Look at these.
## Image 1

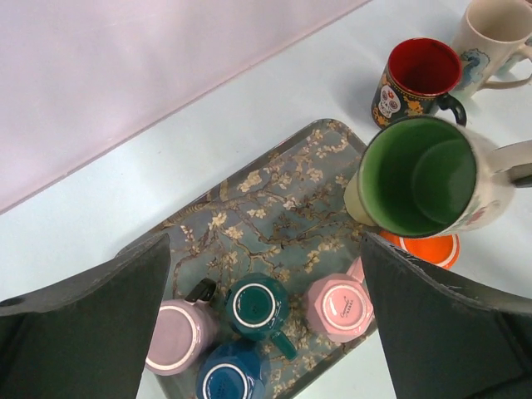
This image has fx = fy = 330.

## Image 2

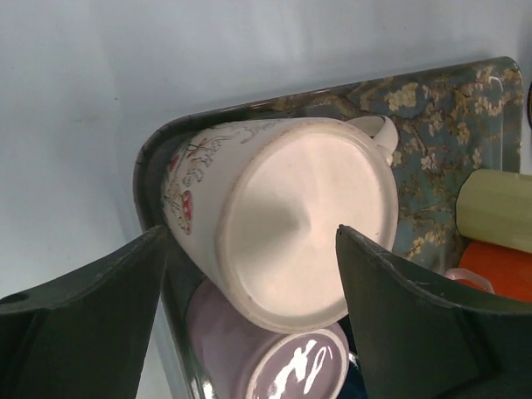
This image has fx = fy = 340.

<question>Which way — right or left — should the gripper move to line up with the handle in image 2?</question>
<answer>right</answer>
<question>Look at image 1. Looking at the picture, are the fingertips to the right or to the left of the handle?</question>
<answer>left</answer>
